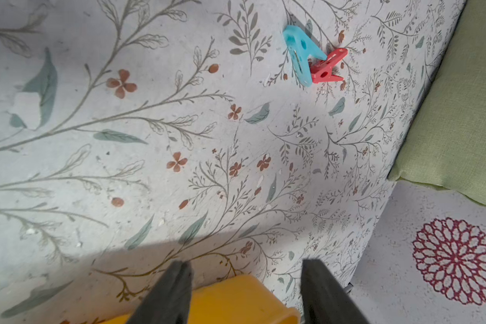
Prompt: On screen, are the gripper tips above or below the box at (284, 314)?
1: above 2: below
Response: 1: above

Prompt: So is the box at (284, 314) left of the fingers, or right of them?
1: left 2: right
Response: 2: right

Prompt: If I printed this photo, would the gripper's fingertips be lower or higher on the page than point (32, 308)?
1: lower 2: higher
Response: 2: higher

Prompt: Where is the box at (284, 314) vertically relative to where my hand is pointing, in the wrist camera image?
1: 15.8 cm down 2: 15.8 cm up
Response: 1: 15.8 cm down

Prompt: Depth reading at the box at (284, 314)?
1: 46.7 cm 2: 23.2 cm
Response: 2: 23.2 cm

